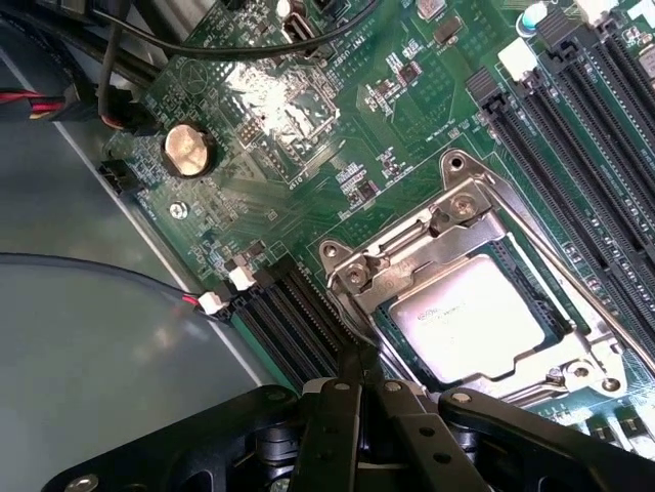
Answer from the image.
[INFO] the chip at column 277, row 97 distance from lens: 5.8 in
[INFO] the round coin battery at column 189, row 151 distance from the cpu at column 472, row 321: 4.9 in
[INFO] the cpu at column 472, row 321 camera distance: 5.6 in
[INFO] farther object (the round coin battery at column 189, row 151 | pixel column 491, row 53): The round coin battery at column 189, row 151
